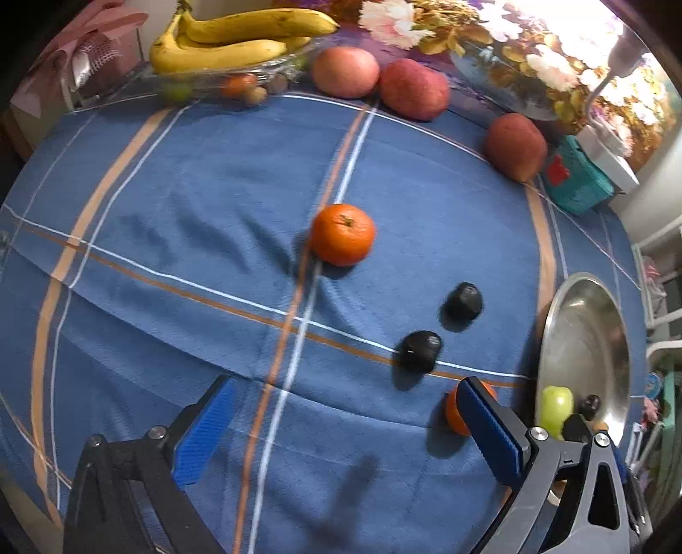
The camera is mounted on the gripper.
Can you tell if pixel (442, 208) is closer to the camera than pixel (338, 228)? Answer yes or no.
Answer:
No.
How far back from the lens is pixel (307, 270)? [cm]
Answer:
16.4 centimeters.
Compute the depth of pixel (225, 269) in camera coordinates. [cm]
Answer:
15.7 centimeters.
